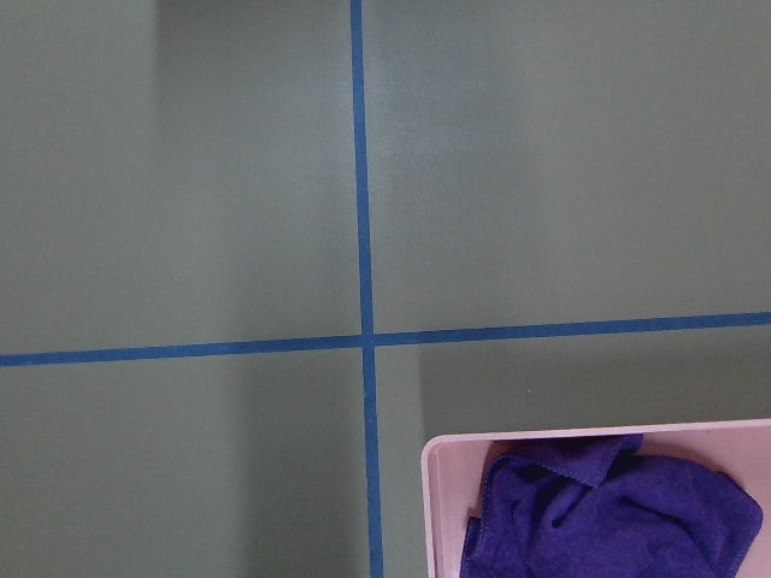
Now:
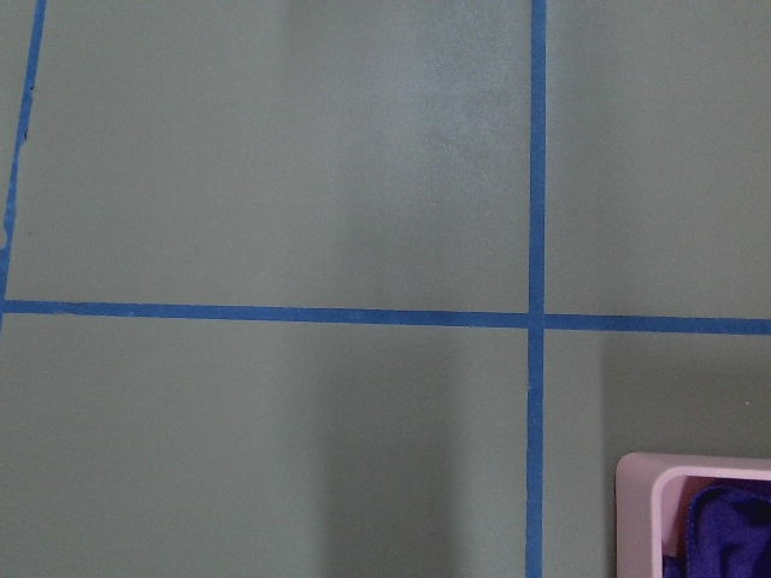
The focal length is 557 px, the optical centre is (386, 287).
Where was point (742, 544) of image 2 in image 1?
[521, 499]
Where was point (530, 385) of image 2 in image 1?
[365, 393]
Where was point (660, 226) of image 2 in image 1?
[458, 259]
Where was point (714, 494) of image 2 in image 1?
[502, 463]
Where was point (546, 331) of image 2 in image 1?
[376, 348]
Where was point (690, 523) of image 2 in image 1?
[487, 488]
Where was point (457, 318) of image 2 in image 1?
[305, 343]
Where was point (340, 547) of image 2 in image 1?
[217, 544]
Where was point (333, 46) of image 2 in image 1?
[196, 128]
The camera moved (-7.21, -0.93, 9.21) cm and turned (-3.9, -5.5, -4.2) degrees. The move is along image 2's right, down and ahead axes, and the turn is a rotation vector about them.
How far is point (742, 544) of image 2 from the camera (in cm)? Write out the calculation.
Same point in image 1: (521, 499)
Lens distortion: small
Without the rotation = (521, 499) rotated by (3.9, 5.5, 4.2) degrees = (560, 473)
Disparity in x = 560 - 742 = -182 px
Pixels from centre = 560 - 386 = 174 px
Depth = (focal length × move right - pixels from centre × move ahead) / disparity = (557 × (-7.21) - 174 × 9.21) / (-182) = (-4015.97 - 1602.54) / (-182) = -5618.51 / (-182) = 30.9 cm
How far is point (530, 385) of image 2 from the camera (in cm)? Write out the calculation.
Same point in image 1: (365, 393)
Lens distortion: small
Without the rotation = (365, 393) rotated by (3.9, 5.5, 4.2) degrees = (412, 354)
Disparity in x = 412 - 530 = -118 px
Pixels from centre = 412 - 386 = 26 px
Depth = (focal length × move right - pixels from centre × move ahead) / disparity = (557 × (-7.21) - 26 × 9.21) / (-118) = (-4015.97 - 239.46) / (-118) = -4255.43 / (-118) = 36.1 cm
